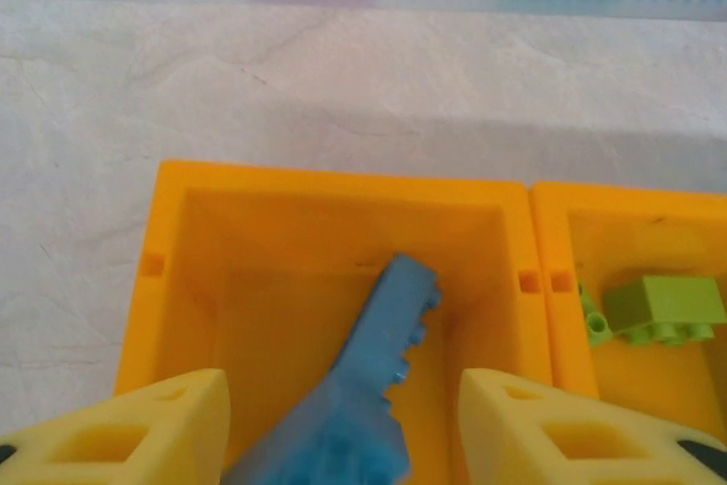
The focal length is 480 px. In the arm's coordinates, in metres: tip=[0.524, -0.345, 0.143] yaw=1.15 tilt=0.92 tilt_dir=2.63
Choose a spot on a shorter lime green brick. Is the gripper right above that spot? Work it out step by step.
Shorter lime green brick: pixel (668, 310)
Where the gripper would land: (311, 425)
Offset right in the picture ≈ 0.137 m
Offset up in the picture ≈ 0.037 m
Picture right, in the arm's axes = (cos(yaw), sin(yaw)) = (cos(1.15), sin(1.15)) = (0.408, 0.913)
Picture up, in the arm's axes = (-sin(yaw), cos(yaw)) = (-0.913, 0.408)
Move = offset right × picture right + offset up × picture up = 0.137 × (0.408, 0.913) + 0.037 × (-0.913, 0.408) = (0.022, 0.140) m
Target = tip + move = (0.524, -0.345) + (0.022, 0.140) = (0.546, -0.205) m
Length of the move = √(0.022² + 0.140²) = 0.142 m
Lined up (within 0.02 m)? 0.142 ≥ 0.02, so no
